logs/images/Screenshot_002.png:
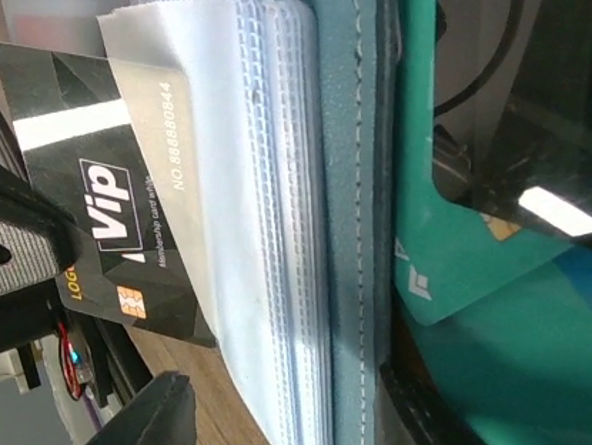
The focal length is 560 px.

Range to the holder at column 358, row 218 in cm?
8.3 cm.

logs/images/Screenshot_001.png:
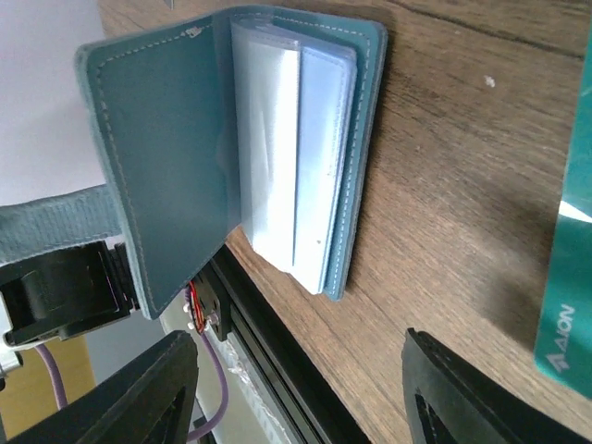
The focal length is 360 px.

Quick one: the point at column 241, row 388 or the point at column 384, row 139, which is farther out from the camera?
The point at column 241, row 388.

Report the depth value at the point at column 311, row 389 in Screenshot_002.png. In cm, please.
10.5 cm.

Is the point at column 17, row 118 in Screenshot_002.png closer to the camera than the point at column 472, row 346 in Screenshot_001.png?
No.

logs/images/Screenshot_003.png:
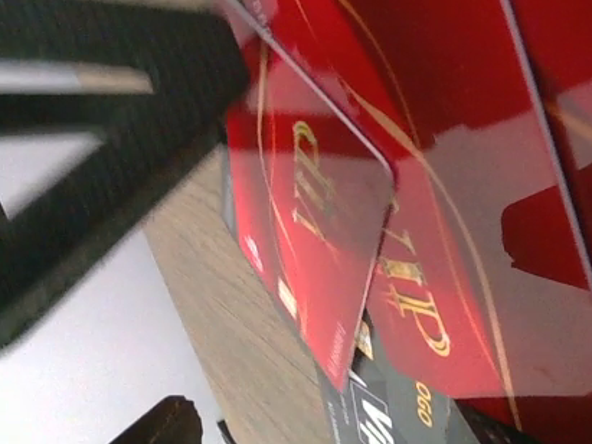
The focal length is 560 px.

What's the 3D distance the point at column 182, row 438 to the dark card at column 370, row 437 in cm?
7.3 cm.

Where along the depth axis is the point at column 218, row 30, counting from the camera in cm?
8.9 cm.

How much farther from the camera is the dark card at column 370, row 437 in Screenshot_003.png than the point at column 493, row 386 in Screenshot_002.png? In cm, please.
6.8 cm.

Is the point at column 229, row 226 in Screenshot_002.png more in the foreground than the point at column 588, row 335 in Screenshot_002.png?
No.

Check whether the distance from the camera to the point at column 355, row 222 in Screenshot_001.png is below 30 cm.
Yes.

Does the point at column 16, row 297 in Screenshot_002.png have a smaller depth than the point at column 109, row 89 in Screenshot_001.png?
No.

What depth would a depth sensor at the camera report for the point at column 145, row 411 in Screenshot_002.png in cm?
7.6 cm.

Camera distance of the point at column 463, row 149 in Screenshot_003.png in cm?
6.8 cm.

